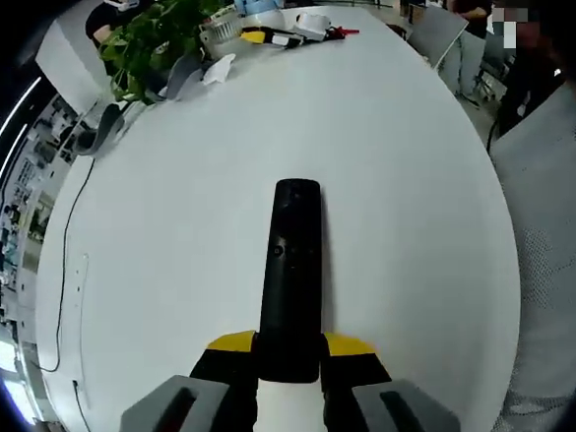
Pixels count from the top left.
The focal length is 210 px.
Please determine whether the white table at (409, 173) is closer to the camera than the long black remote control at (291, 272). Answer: No.
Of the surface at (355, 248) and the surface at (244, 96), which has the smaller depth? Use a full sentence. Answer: Of the surface at (244, 96) and the surface at (355, 248), the one nearer the lens is the surface at (355, 248).
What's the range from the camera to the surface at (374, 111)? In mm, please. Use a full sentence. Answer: The surface at (374, 111) appears at a camera distance of 210 millimetres.
